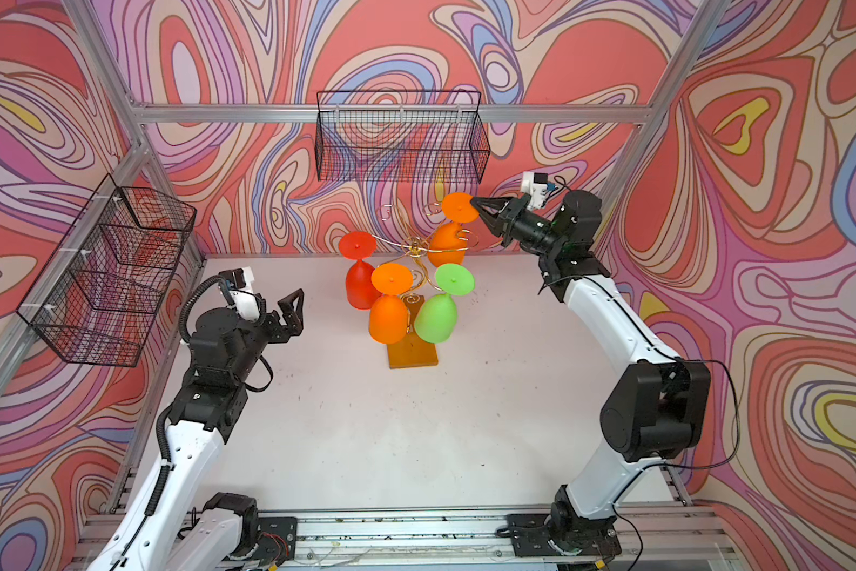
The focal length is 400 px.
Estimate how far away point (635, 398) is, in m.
0.473
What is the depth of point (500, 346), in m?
1.062
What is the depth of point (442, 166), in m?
1.061
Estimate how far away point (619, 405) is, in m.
0.505
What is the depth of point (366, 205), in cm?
115.6
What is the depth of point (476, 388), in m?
0.954
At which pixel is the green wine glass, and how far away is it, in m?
(435, 317), 0.800 m
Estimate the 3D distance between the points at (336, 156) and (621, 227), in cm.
79.1
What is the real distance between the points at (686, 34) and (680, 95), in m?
0.117
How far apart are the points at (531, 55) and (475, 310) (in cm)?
62.7
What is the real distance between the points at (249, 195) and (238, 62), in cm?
34.4
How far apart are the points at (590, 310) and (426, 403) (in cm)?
45.3
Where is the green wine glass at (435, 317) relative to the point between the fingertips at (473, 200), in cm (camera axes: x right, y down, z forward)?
-7.2, 23.2, 1.5
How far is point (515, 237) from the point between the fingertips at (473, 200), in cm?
11.4
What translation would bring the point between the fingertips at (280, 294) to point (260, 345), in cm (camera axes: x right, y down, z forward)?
-0.8, 8.2, -10.6
